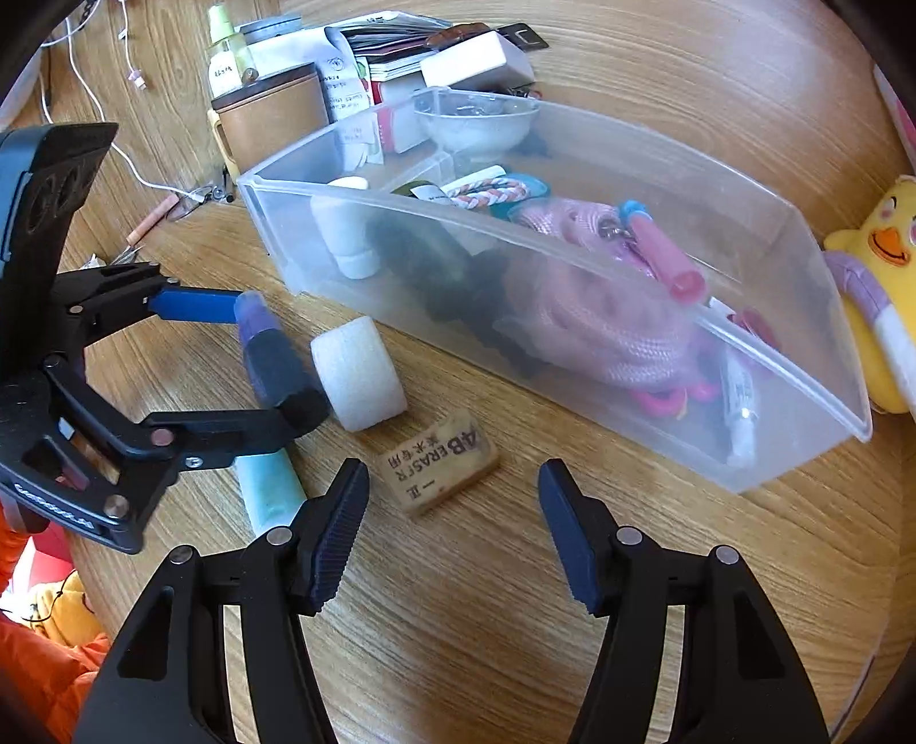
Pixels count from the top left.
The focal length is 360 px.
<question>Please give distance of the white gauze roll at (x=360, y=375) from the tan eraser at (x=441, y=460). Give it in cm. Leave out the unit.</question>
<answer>3.9</answer>
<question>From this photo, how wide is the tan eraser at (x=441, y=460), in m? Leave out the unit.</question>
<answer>0.025</answer>
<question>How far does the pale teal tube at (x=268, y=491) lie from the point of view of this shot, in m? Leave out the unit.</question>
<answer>0.111</answer>
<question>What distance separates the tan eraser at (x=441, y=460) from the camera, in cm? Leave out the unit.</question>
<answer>11.9</answer>
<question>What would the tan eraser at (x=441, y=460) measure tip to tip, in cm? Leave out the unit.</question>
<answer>3.8</answer>
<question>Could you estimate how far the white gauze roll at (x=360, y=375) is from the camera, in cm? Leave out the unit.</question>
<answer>11.4</answer>
